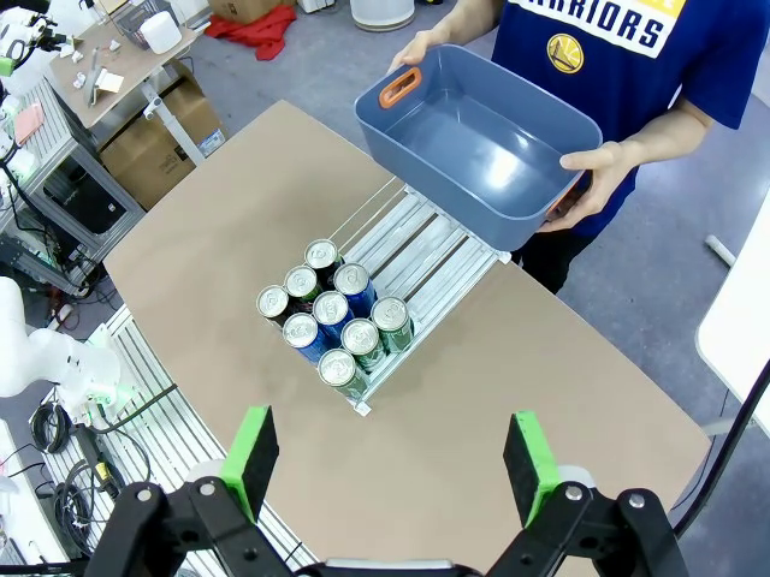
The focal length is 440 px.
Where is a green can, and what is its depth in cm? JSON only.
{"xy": [391, 317], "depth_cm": 60.1}
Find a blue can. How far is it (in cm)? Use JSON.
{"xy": [351, 277], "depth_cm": 63.1}
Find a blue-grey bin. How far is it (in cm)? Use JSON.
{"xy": [469, 132], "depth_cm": 59.9}
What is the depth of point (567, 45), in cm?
51.4
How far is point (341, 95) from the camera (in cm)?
211.8
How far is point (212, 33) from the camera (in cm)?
252.8
